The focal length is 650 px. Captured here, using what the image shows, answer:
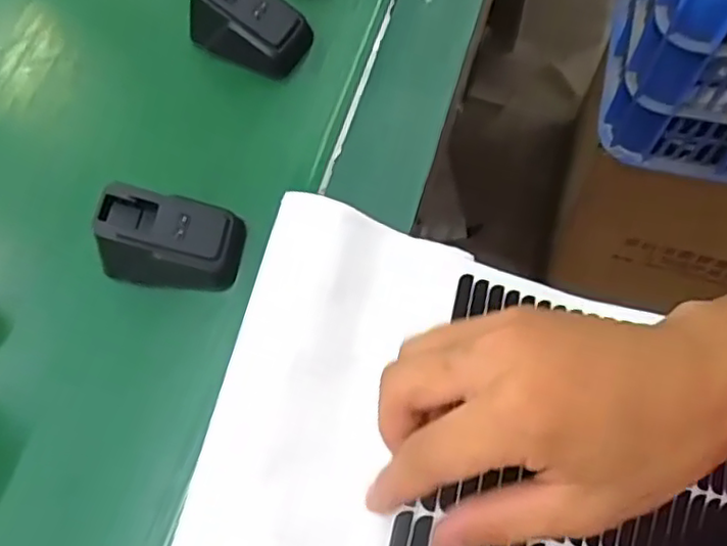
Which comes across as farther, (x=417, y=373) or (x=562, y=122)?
(x=562, y=122)

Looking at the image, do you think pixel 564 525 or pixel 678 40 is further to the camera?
pixel 678 40

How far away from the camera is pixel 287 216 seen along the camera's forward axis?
1.004 feet

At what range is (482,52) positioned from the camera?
48.91 inches

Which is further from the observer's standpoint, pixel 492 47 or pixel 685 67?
pixel 492 47

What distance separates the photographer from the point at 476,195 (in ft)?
3.675

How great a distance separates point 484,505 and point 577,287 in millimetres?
754

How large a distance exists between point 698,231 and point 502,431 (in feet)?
2.359

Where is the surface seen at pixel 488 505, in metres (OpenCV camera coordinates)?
(0.047, 0.086, 0.242)

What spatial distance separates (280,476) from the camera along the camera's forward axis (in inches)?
10.98

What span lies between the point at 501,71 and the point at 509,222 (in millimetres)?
331

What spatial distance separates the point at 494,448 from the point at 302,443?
98 mm

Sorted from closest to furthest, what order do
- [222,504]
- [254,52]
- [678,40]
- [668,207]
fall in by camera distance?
[222,504], [254,52], [678,40], [668,207]

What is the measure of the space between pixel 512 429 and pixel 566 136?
106.0 centimetres

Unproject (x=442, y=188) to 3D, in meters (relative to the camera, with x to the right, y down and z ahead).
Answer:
(0.136, -0.144, 1.118)

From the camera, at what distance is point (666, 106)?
2.050 feet

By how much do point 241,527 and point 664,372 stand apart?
17.5 cm

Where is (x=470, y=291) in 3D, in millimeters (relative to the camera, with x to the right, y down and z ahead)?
(55, 10, 333)

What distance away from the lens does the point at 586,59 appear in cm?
126.7

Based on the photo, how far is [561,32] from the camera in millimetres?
1227

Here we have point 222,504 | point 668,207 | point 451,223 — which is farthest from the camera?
point 451,223

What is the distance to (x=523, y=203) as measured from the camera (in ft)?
3.663

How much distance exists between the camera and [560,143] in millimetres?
1170
